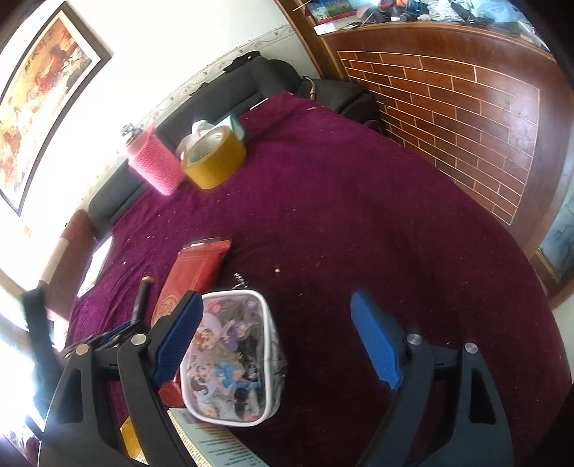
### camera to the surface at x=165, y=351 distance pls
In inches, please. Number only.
2.7

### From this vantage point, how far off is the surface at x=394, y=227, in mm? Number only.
145

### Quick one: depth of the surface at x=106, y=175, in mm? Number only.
1350

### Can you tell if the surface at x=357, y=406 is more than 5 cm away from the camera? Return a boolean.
true

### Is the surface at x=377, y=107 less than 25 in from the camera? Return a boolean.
false

